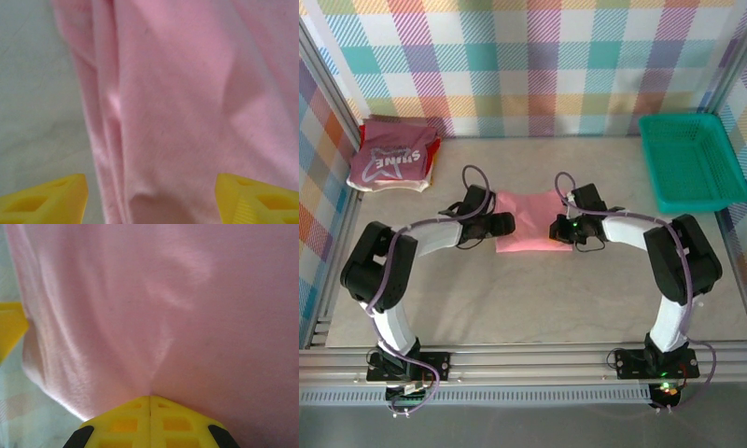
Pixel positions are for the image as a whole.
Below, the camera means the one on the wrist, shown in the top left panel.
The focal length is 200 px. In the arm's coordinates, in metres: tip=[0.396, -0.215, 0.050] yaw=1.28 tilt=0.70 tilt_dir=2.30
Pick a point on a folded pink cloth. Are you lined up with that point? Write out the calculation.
Folded pink cloth: at (182, 99)
Where the gripper would land if lowered vertically: (142, 179)
Error right in the picture ~ 0.024 m
Error up in the picture ~ 0.043 m
Picture right, in the arm's axes = (cos(yaw), sin(yaw)) = (cos(1.28), sin(1.28)) = (0.287, 0.958)
Picture up, in the arm's axes = (-sin(yaw), cos(yaw)) = (-0.958, 0.287)
Move = error right * picture right + error up * picture up = 0.024 * (0.287, 0.958) + 0.043 * (-0.958, 0.287) = (-0.034, 0.035) m
Target = tip + move = (0.396, -0.215) + (-0.034, 0.035) = (0.362, -0.180) m
Distance to move = sqrt((-0.034)**2 + 0.035**2) = 0.049 m
Lined up (within 0.02 m)? 0.049 >= 0.02, so no
